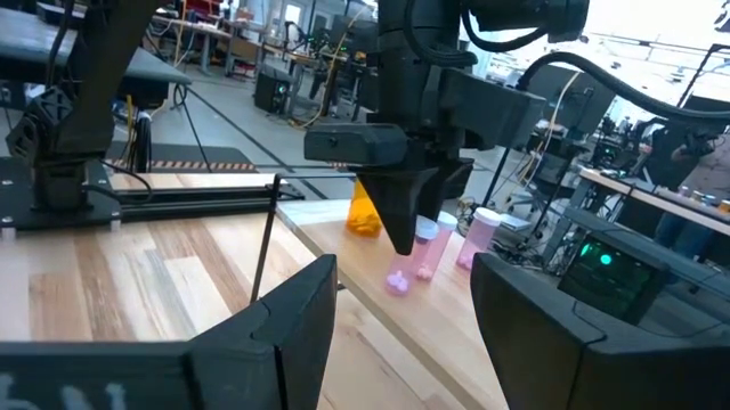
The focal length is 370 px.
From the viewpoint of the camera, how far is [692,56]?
11.166 ft

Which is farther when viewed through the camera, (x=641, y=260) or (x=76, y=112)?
(x=641, y=260)

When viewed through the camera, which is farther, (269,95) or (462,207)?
(269,95)

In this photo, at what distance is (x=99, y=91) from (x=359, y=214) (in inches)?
13.28

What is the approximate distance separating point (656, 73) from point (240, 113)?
451.2 centimetres

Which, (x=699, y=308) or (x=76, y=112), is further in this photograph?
(x=699, y=308)

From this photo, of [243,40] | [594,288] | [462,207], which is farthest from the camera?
[243,40]

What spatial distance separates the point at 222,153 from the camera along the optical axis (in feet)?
10.441

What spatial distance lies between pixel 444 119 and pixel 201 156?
3113 millimetres

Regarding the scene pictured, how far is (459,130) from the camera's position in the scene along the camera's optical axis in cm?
26.7

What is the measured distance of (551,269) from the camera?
2831 mm

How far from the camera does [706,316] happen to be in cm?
246.2

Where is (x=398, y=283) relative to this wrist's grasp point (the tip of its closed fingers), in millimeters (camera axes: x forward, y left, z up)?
(197, -13, -45)

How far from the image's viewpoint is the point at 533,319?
0.074 metres

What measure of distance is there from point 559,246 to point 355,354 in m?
2.837

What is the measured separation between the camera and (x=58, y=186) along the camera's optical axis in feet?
1.531

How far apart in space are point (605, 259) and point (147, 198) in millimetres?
2761

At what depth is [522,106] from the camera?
0.732ft

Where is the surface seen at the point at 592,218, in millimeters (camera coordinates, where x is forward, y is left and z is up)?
(2713, -1643, -86)

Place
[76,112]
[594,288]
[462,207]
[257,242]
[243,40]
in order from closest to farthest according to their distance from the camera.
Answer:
[76,112] < [257,242] < [594,288] < [462,207] < [243,40]

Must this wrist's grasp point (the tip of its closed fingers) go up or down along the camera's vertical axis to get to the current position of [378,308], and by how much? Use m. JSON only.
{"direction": "down", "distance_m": 0.060}

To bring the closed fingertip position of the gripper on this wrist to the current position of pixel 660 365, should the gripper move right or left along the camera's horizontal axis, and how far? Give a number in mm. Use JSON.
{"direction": "right", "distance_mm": 26}

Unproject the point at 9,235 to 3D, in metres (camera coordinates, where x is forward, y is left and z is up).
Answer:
(0.437, 0.432, -0.034)

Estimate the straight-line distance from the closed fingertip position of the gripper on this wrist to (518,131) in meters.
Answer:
0.160

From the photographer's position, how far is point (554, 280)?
273.7 cm

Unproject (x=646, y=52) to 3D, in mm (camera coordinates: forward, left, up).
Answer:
(3626, -2738, 1529)

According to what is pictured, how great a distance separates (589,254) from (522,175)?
913 millimetres
